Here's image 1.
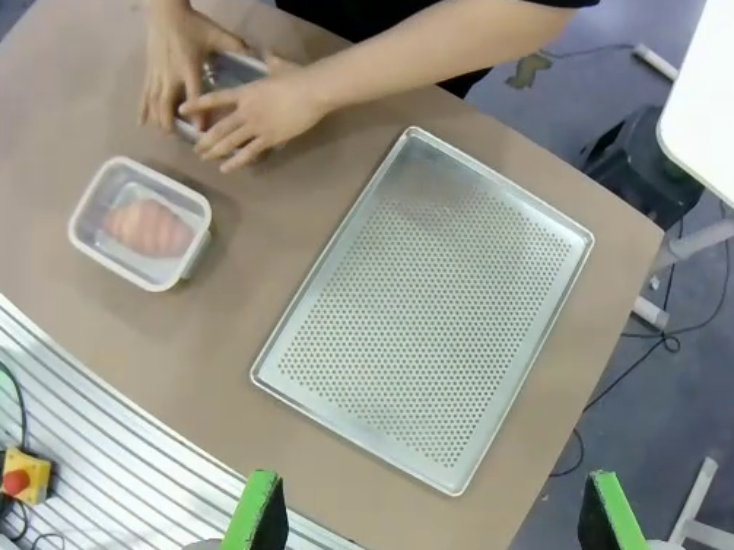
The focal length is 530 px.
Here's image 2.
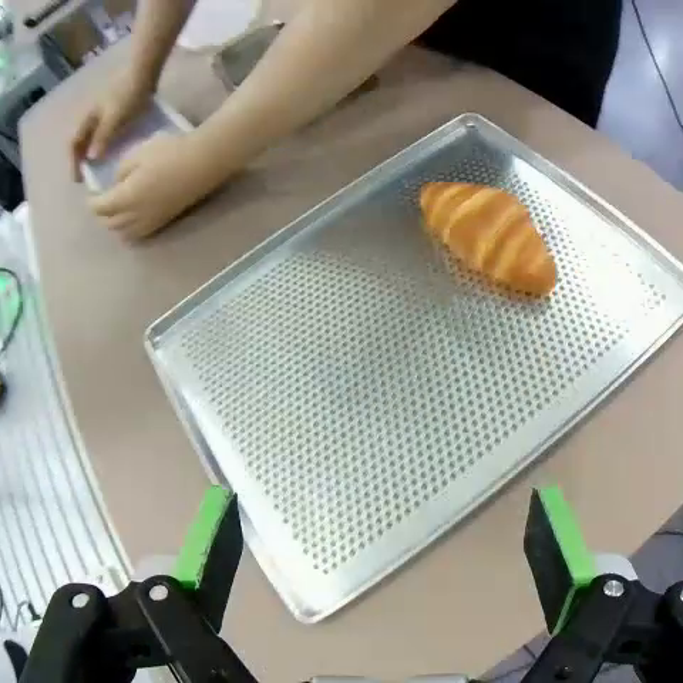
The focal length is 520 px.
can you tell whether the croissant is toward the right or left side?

Right.

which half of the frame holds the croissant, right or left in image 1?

Left.

